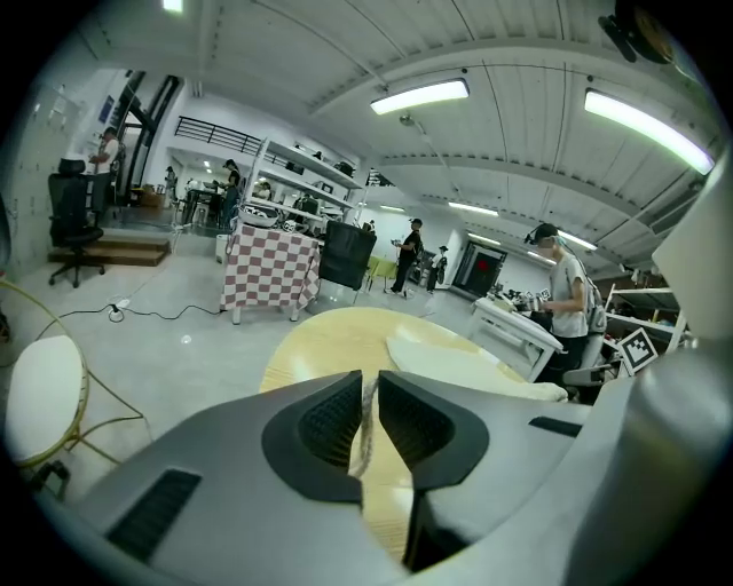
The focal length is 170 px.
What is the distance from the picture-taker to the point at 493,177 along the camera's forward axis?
250.3 centimetres

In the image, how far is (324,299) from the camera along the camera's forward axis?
2.254m

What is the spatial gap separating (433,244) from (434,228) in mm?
517

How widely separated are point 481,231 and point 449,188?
6.700ft

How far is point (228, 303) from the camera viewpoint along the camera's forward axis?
3.419ft

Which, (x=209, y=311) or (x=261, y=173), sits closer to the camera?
(x=209, y=311)

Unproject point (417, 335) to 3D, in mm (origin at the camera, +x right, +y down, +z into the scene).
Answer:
(123, 118, 409)

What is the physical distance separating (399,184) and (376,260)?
8.525 feet

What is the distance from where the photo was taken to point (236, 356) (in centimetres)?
93.2

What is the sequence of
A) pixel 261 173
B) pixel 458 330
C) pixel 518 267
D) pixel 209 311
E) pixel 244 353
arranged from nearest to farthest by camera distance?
pixel 244 353 < pixel 209 311 < pixel 261 173 < pixel 458 330 < pixel 518 267

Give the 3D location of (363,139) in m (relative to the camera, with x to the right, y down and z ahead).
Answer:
(-0.077, -3.044, 2.878)

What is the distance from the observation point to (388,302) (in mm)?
3099

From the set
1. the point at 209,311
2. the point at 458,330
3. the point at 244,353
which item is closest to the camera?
the point at 244,353

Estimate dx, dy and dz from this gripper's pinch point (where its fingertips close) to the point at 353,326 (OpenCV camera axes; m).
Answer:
(-0.037, 0.027, 0.246)

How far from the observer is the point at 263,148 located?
5.488ft

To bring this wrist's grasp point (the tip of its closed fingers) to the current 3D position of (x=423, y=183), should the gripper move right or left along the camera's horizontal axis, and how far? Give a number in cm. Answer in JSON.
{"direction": "right", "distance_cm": 148.1}

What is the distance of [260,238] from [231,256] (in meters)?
0.229

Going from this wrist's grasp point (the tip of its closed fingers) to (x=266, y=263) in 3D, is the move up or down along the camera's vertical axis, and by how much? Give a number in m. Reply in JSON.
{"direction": "up", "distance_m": 0.233}

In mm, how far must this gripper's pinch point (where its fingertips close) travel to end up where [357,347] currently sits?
194

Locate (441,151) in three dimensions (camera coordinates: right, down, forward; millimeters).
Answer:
(1328, -2457, 2487)

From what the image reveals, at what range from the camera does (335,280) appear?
5.689ft

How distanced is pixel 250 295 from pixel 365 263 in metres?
1.056

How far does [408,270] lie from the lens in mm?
3600

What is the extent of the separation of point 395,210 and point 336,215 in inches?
125.67

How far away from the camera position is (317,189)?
2479 mm

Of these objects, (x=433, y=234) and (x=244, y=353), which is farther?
(x=433, y=234)

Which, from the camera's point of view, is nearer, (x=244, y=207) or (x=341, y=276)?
(x=244, y=207)
